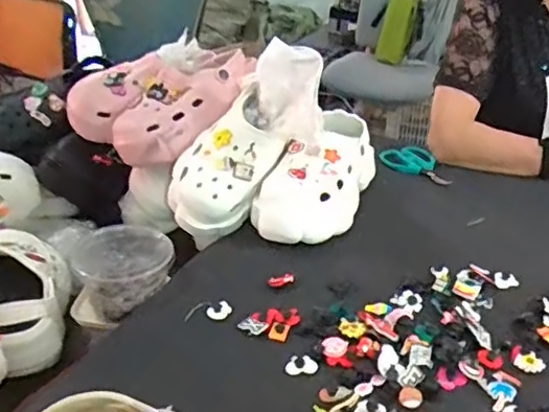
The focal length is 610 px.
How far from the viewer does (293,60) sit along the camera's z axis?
789mm

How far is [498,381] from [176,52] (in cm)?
68.7

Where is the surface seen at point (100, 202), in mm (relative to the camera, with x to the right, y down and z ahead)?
(-287, -5, 1030)

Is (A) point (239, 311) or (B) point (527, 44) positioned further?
(B) point (527, 44)

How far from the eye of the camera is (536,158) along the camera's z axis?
3.038ft

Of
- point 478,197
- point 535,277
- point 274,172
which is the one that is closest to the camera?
point 535,277

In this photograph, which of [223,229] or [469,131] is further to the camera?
[469,131]

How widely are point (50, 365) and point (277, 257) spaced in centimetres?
30.2

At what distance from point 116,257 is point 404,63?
1986 mm

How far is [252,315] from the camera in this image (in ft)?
2.140

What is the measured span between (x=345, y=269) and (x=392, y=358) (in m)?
0.172

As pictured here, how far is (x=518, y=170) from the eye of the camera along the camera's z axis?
3.073ft

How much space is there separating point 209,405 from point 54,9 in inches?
74.14

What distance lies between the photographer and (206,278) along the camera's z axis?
701 millimetres

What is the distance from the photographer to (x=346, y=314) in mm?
663

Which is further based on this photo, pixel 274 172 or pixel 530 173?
pixel 530 173

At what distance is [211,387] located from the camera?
1.953ft

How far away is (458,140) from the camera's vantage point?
3.160ft

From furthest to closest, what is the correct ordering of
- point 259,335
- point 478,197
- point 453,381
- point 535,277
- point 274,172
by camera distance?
point 478,197 → point 274,172 → point 535,277 → point 259,335 → point 453,381

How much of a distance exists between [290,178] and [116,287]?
0.810 feet

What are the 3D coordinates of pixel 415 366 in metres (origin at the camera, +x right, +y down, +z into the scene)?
(0.137, 0.155, 0.580)

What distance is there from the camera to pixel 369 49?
8.391 ft

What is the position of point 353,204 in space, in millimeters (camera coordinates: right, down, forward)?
(107, -2, 820)
